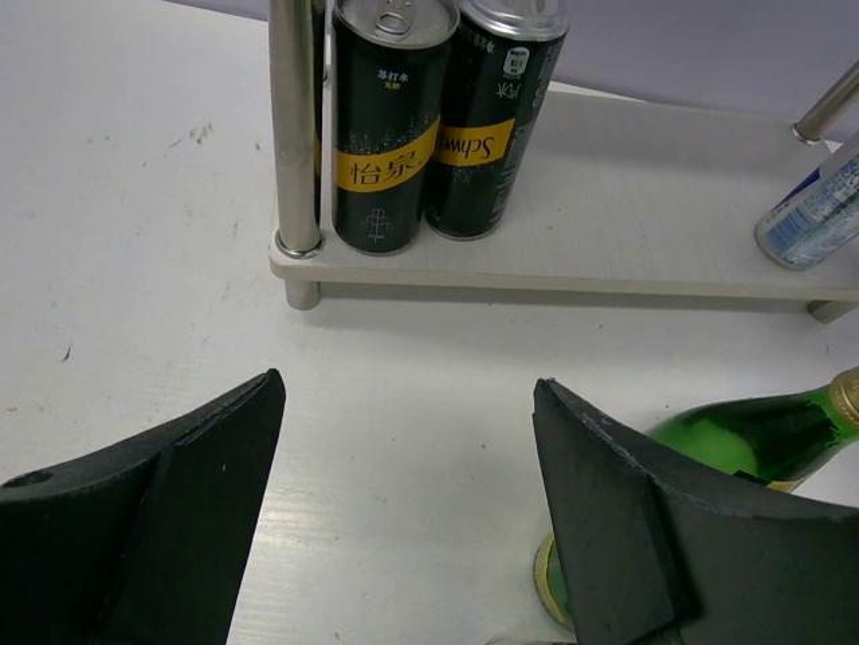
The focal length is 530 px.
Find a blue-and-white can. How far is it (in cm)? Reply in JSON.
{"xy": [812, 222], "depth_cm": 36.2}
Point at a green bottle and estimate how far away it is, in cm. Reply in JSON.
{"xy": [771, 442], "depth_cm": 23.9}
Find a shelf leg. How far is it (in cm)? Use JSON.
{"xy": [827, 315], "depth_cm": 46.1}
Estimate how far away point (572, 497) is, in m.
0.11
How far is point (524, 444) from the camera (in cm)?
36.1
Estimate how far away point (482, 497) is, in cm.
33.8
